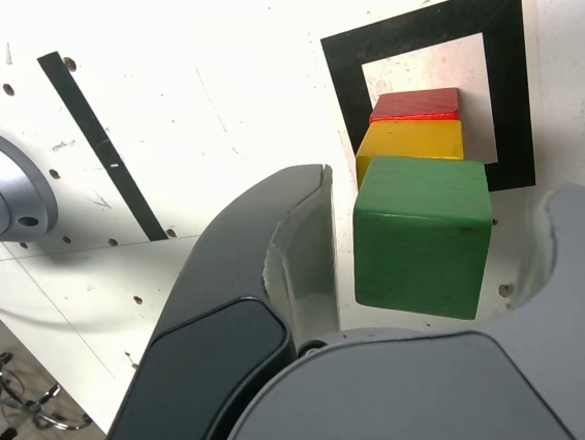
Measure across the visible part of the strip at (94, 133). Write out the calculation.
Physical size ≈ 14.9 cm
Edge pixels: (46, 54), (158, 239)
Apparent size = √((158 − 46)² + (239 − 54)²) = 216 px
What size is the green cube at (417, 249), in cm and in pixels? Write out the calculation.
Physical size ≈ 5.2 cm
Edge pixels: (410, 310), (430, 159)
Apparent size = √((430 − 410)² + (310 − 159)²) = 152 px
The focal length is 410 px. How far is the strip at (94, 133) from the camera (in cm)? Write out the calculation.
Depth = focal length × physical size ÷ apparent size = 410 × 14.9 ÷ 216 = 28.3 cm
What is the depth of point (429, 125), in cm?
17.6
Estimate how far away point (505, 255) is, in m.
0.26
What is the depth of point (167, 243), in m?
0.33
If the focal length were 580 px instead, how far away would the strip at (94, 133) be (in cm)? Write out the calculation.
Depth = focal length × physical size ÷ apparent size = 580 × 14.9 ÷ 216 = 40.0 cm
